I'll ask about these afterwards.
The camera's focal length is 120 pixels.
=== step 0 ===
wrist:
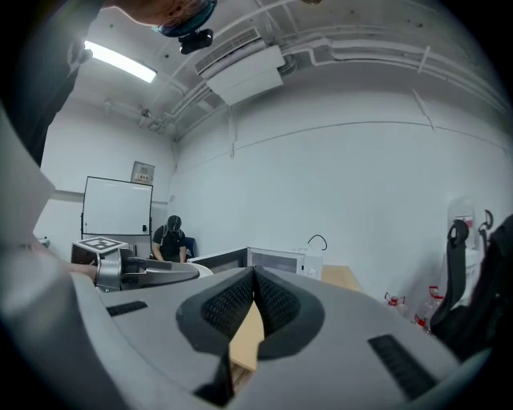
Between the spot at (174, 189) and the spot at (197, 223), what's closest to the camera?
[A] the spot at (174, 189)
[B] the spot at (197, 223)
[B] the spot at (197, 223)
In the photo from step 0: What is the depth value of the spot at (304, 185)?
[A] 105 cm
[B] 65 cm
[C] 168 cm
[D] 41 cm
[A] 105 cm
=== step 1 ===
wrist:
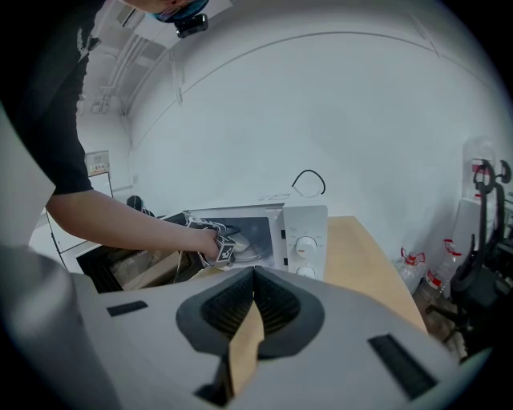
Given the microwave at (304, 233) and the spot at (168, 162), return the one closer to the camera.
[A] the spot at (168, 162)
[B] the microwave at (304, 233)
[B] the microwave at (304, 233)
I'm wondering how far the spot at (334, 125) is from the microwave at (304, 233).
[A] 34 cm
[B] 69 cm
[B] 69 cm
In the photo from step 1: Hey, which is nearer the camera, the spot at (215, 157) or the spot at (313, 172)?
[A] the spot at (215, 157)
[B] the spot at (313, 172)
[B] the spot at (313, 172)
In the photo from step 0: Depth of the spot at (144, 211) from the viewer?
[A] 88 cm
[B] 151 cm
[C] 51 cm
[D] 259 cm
[B] 151 cm
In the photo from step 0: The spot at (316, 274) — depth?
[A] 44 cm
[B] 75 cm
[A] 44 cm
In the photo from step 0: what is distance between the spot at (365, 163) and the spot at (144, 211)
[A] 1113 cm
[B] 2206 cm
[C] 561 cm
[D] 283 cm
[D] 283 cm
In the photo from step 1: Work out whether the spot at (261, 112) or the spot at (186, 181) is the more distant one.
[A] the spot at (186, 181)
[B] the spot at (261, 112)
[A] the spot at (186, 181)
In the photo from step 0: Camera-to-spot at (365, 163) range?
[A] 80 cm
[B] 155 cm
[A] 80 cm
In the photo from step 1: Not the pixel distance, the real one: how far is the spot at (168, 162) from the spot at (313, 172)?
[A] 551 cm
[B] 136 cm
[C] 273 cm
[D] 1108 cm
[B] 136 cm
